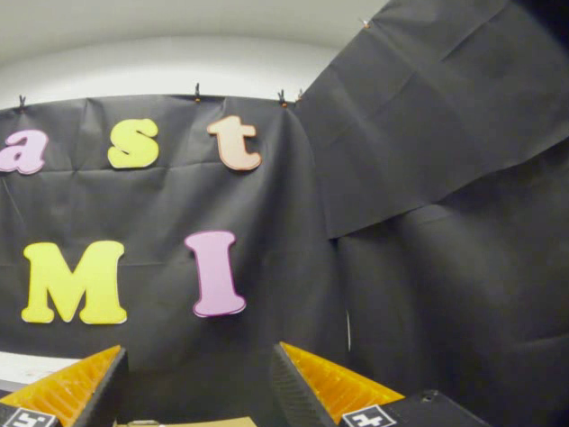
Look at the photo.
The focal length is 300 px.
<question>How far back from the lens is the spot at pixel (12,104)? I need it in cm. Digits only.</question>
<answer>81.2</answer>
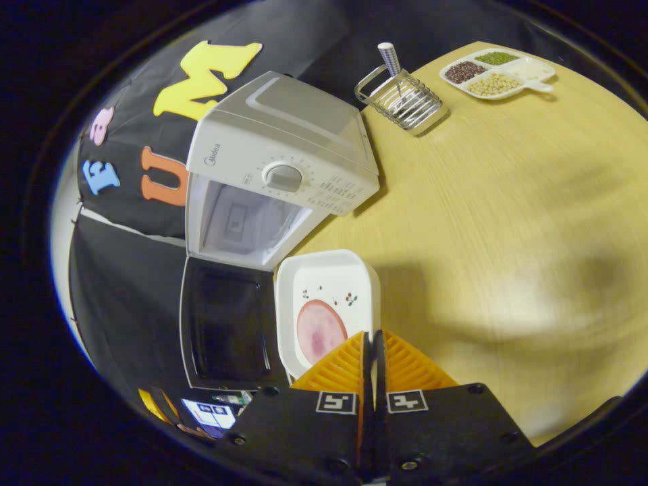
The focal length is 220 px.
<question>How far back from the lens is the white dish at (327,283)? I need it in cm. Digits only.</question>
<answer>20.9</answer>
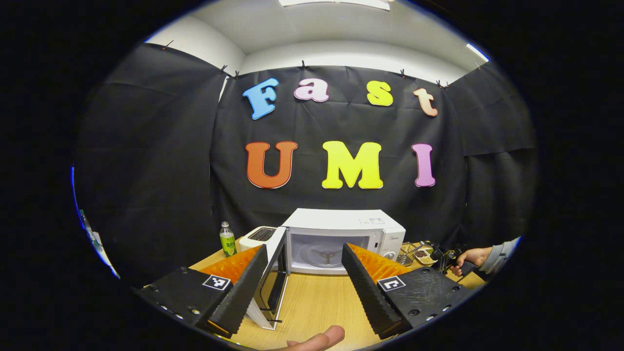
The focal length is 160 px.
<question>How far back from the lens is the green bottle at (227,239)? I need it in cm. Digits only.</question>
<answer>49.8</answer>
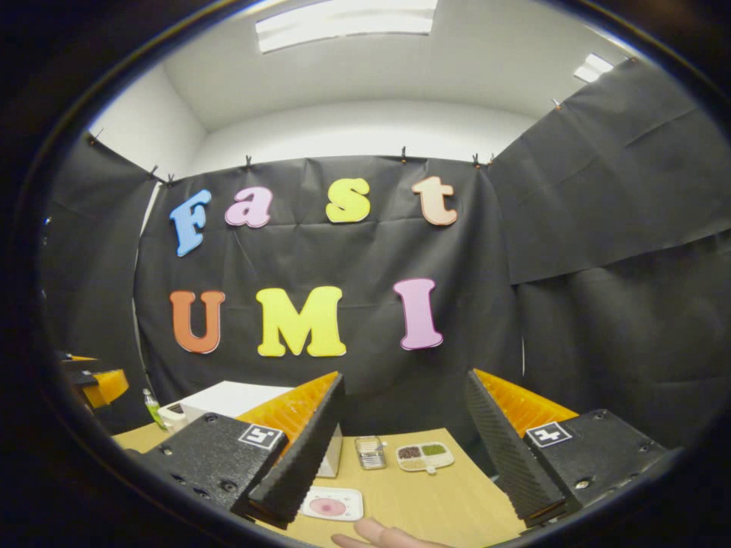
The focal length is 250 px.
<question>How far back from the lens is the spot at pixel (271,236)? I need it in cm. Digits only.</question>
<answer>100.7</answer>
